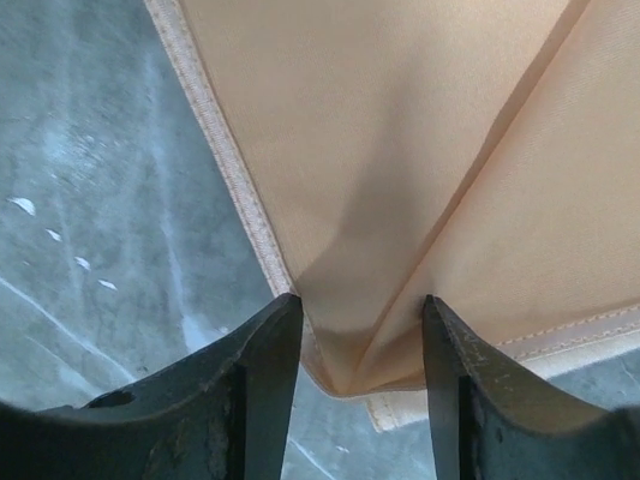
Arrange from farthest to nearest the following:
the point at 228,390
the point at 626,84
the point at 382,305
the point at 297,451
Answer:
1. the point at 297,451
2. the point at 382,305
3. the point at 626,84
4. the point at 228,390

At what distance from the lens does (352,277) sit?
14.8 cm

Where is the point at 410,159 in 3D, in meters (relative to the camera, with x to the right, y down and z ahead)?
(0.024, -0.021, 0.134)

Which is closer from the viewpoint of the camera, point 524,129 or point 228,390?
point 228,390

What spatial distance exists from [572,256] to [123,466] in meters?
0.12

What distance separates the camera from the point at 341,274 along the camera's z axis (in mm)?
148

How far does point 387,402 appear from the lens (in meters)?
0.16

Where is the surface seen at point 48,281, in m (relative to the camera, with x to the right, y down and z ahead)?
(-0.077, 0.012, 0.158)

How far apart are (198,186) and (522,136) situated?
8.7 cm

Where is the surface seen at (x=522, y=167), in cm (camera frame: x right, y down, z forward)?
(5.3, -1.9, 13.1)

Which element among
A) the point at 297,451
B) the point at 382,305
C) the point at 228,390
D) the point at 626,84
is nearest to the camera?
the point at 228,390

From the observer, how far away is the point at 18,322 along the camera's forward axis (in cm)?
16.4

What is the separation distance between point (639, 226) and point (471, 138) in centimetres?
5.4

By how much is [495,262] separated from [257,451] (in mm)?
82

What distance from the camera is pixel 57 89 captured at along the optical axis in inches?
5.44

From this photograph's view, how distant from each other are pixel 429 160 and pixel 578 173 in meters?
0.04

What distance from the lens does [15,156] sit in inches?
5.73

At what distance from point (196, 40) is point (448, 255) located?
0.277ft

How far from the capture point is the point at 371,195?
0.455ft

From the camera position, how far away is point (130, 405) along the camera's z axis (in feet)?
0.24

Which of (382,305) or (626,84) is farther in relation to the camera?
(382,305)

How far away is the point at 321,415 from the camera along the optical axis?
17.0cm
